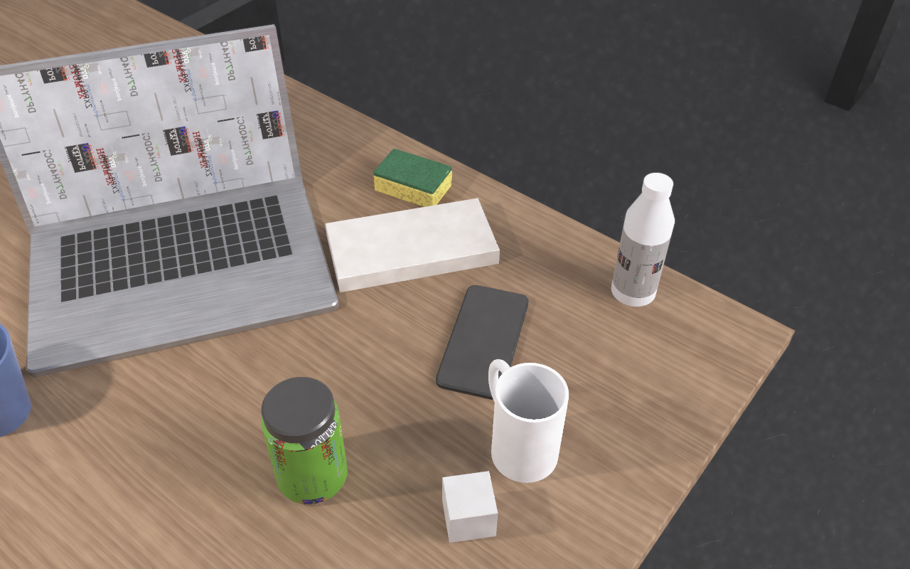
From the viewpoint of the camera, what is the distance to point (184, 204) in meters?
1.10

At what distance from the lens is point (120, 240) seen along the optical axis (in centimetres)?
104.9

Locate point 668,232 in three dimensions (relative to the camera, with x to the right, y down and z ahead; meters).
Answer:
(0.227, -0.056, 0.924)

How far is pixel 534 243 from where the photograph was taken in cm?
107.1

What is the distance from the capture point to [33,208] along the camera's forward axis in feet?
3.42

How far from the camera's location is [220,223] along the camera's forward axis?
1.07 m

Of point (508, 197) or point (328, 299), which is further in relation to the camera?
point (508, 197)

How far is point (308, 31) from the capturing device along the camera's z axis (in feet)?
10.39

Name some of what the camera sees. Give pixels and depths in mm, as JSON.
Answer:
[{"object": "laptop", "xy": [158, 197], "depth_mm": 1081}, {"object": "cube", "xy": [469, 506], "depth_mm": 776}]

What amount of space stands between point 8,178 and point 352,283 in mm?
421

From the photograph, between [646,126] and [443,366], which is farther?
[646,126]

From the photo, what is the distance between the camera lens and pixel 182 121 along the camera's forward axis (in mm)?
1038

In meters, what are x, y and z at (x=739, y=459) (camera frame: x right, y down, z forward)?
(0.638, 0.391, 1.944)

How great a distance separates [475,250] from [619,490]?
333mm

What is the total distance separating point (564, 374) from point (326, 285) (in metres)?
0.29

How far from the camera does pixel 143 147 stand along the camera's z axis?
104.1 cm

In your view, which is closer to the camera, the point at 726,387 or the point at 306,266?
the point at 726,387

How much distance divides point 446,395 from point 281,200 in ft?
1.19
